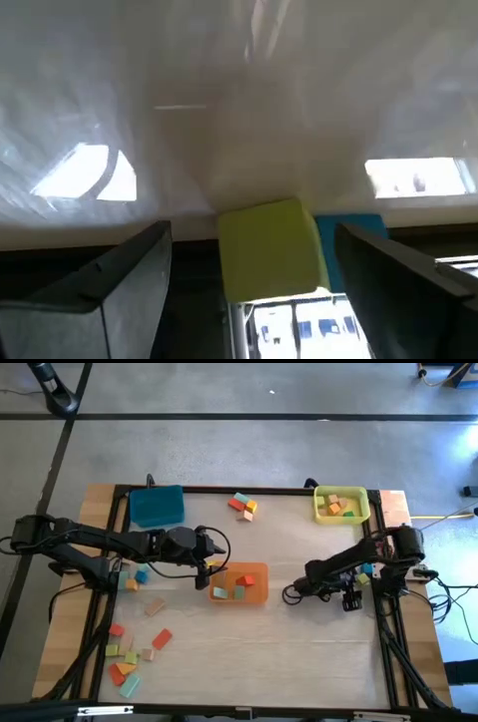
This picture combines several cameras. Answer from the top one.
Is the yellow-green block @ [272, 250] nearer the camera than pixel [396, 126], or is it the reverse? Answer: Looks like pixel [396, 126].
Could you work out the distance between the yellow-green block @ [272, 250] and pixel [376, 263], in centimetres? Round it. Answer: I'd say 4 centimetres.
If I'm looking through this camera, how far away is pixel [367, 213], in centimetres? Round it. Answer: Roughly 14 centimetres.
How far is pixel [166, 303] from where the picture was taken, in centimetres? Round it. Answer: It's roughly 14 centimetres from the lens.
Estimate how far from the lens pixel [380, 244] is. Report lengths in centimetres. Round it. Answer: That's 8 centimetres.
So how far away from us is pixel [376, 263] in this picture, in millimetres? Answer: Roughly 83 millimetres.
